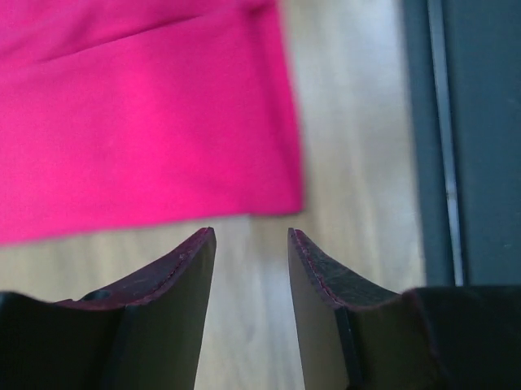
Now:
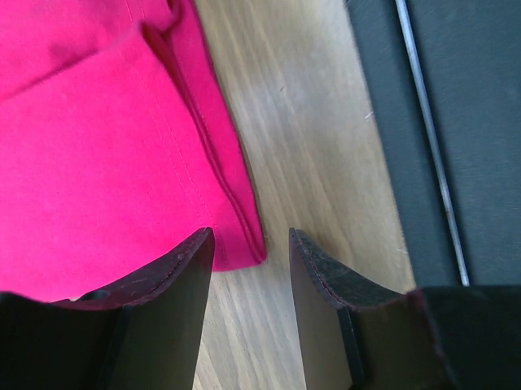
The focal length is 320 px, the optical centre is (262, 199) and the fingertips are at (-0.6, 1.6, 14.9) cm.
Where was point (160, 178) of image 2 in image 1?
[221, 131]
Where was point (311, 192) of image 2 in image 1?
[348, 160]
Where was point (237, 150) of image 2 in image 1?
[292, 117]
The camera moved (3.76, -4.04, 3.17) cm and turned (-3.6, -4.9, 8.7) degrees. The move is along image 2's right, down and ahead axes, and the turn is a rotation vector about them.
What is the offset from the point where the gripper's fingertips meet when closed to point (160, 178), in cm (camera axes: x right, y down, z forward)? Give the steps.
Same point in image 1: (221, 131)
Lens distortion: small
Corrected for the turn = (221, 131) rotated by (3.6, 4.9, -8.7) degrees = (237, 115)
Parallax in x = 237 - 160 = 77 px
Pixels from centre = 237 - 262 = -25 px
Depth = (focal length * move right - pixels from centre * move ahead) / parallax = (320 * 3.76 - (-25) * 3.17) / 77 = (1203.2 - (-79.25)) / 77 = 1282.45 / 77 = 16.7 cm
Right of the camera = (x - centre x) * depth / focal length = (160 - 262) * 16.7 / 320 = -5.3 cm
Down from the camera = (y - centre y) * depth / focal length = (178 - 199) * 16.7 / 320 = -1.1 cm
From the fingertips = (right, down, depth) - fingertips = (-5.3, -1.1, 16.7) - (-0.6, 1.6, 14.9) = (-4.7, -2.7, 1.8) cm
If I closed now, would that point be between the fingertips? no
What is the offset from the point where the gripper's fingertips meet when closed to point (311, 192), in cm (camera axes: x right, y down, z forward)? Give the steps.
Same point in image 1: (348, 160)
Lens distortion: small
Corrected for the turn = (348, 160) rotated by (3.6, 4.9, -8.7) degrees = (370, 123)
Parallax in y = 123 - 192 = -69 px
Pixels from centre = 123 - 199 = -76 px
Depth = (focal length * move down - pixels from centre * move ahead) / parallax = (320 * (-4.04) - (-76) * 3.17) / (-69) = (-1292.8 - (-240.92)) / (-69) = -1051.88 / (-69) = 15.2 cm
Right of the camera = (x - centre x) * depth / focal length = (311 - 262) * 15.2 / 320 = 2.3 cm
Down from the camera = (y - centre y) * depth / focal length = (192 - 199) * 15.2 / 320 = -0.3 cm
From the fingertips = (right, down, depth) - fingertips = (2.3, -0.3, 15.2) - (-0.6, 1.6, 14.9) = (2.9, -1.9, 0.3) cm
If I closed now, would that point be between the fingertips? no
